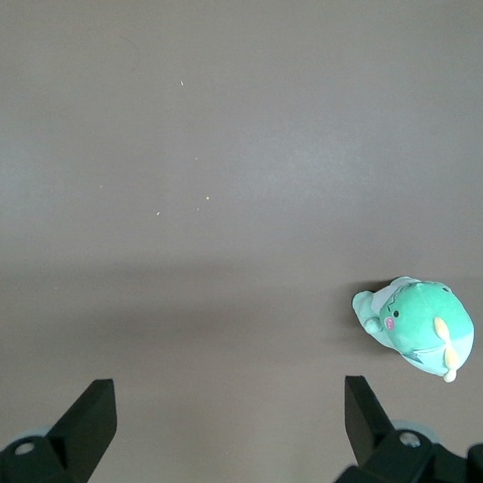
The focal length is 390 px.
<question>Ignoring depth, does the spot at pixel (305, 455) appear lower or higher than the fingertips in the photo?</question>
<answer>Lower</answer>
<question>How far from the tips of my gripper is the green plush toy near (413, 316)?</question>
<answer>Around 354 mm</answer>
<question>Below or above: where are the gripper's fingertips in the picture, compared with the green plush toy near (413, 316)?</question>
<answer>Below</answer>
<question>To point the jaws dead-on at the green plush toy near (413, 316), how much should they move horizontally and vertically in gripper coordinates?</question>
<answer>Right: 199 mm, down: 61 mm</answer>
